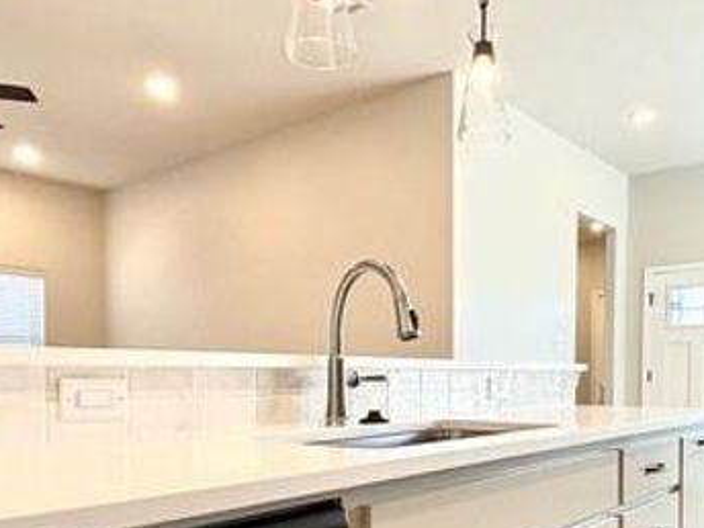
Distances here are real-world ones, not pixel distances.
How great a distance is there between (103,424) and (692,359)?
543 centimetres

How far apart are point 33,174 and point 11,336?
1525 mm

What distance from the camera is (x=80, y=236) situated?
7.45 meters

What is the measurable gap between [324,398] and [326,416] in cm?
6

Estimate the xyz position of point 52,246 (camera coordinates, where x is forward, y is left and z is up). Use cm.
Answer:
(726, 281, 6)

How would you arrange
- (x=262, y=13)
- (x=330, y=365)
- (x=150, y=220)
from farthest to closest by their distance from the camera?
(x=150, y=220) > (x=262, y=13) > (x=330, y=365)

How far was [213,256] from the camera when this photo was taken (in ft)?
19.3

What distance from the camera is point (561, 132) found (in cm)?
515

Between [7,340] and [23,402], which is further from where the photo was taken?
[7,340]

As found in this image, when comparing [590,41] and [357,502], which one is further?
[590,41]

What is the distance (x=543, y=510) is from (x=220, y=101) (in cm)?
418

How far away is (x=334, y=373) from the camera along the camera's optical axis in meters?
1.76

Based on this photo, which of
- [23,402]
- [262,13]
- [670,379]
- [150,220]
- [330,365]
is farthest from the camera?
[150,220]

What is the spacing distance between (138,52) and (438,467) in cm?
386

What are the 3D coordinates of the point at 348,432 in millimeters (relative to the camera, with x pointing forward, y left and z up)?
(1659, 1, -427)

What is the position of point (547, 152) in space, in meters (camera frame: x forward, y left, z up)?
(5.04, -1.45, 0.77)

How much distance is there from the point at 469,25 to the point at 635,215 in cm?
322

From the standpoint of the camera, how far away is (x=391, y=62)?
13.5 ft

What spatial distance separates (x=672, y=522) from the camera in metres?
1.73

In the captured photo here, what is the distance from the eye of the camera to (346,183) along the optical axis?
470 cm

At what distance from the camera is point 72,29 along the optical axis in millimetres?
4181

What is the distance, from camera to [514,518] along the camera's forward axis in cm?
117

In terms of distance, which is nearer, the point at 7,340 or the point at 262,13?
the point at 262,13
